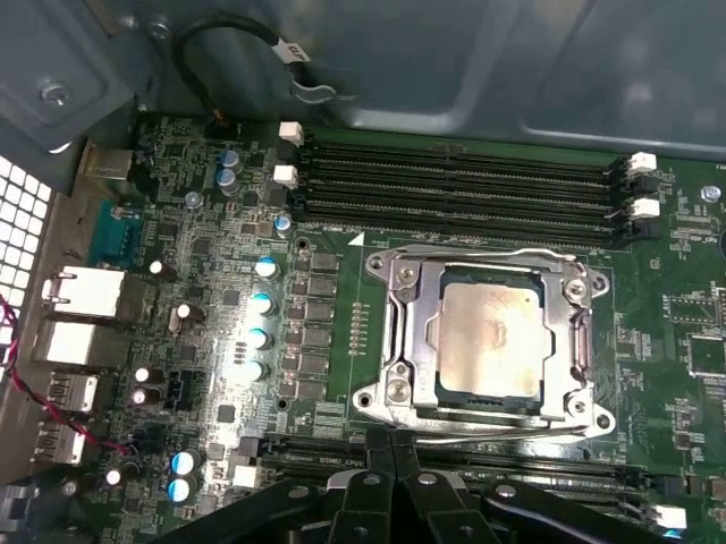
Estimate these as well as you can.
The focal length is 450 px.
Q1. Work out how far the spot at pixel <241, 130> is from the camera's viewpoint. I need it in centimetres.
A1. about 20.4 centimetres

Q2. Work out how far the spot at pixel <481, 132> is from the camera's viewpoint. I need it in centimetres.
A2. about 20.1 centimetres

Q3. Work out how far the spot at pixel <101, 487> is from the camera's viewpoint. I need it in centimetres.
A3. about 16.8 centimetres

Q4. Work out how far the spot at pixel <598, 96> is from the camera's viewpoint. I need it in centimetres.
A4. about 17.2 centimetres

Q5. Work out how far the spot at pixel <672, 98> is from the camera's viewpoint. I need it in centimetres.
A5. about 16.9 centimetres

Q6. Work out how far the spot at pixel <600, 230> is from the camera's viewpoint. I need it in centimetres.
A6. about 19.0 centimetres

